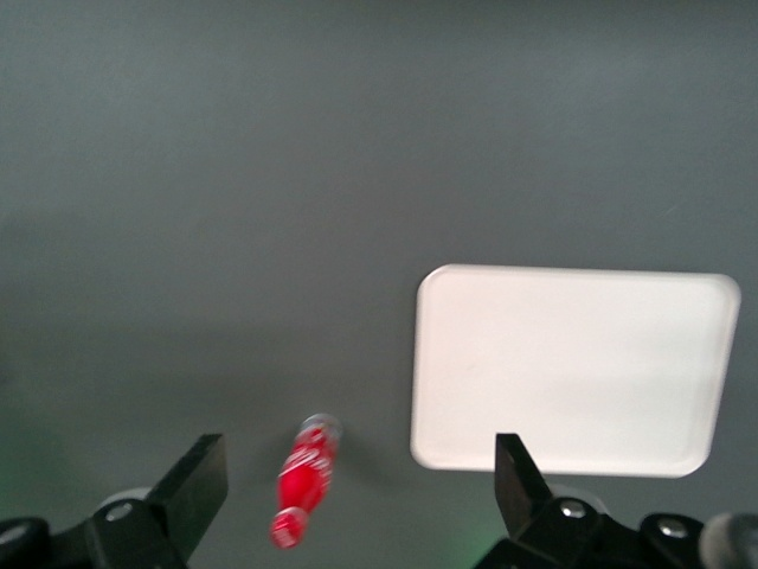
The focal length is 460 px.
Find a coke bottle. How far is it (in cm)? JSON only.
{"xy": [304, 480], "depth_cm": 49.5}
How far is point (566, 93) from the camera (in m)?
0.497
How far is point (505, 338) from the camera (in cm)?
56.2
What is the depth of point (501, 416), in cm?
58.5
